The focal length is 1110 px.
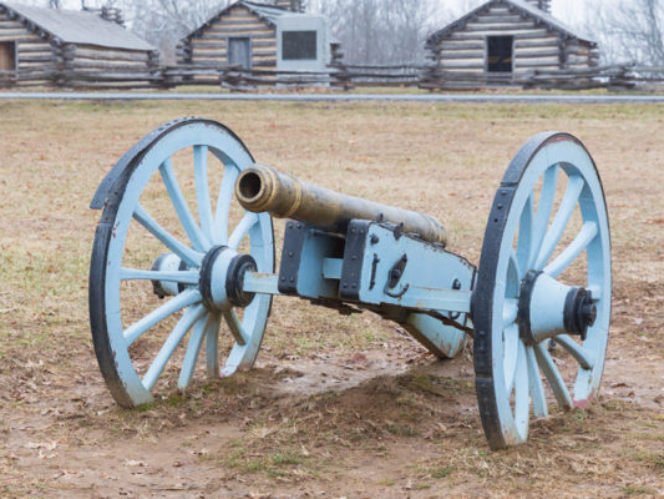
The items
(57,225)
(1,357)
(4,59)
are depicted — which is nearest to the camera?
(1,357)

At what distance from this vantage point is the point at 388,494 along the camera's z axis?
426cm

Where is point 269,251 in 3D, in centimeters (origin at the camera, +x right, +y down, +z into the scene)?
(-35, 1, 619)

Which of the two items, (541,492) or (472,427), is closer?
(541,492)

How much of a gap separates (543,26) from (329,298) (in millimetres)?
32567

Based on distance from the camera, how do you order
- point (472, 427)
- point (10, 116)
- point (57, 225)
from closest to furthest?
point (472, 427) → point (57, 225) → point (10, 116)

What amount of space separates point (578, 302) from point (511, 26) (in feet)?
109

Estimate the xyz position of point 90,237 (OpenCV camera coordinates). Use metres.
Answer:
(-2.14, -0.10, 9.87)

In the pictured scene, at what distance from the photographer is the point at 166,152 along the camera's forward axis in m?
5.20

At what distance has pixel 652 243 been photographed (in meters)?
9.87

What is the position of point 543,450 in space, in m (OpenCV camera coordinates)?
(0.88, 0.83, 4.58)

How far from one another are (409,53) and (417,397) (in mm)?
67650

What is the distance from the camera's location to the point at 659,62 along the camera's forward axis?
67849 millimetres

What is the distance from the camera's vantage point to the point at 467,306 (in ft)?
15.1

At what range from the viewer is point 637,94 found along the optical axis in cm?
2791

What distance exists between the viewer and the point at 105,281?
4905mm

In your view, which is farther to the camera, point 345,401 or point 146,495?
point 345,401

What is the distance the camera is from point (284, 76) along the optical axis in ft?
115

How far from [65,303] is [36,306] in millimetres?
198

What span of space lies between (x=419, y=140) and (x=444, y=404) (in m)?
13.8

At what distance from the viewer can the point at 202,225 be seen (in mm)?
5674

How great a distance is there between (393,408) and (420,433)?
0.30 m
